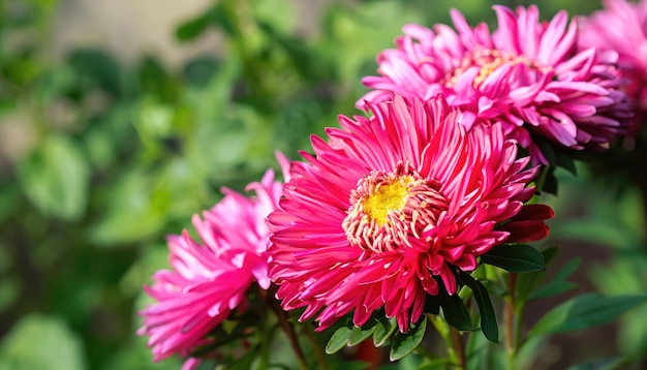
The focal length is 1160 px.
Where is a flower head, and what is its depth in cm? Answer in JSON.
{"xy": [396, 212], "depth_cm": 36.5}
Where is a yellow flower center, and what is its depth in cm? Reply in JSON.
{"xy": [392, 209], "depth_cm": 37.0}
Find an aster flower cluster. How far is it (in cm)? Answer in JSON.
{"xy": [511, 80], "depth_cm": 39.1}
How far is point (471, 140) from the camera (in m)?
0.357
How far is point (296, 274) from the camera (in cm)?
35.7
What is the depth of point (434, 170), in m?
0.372
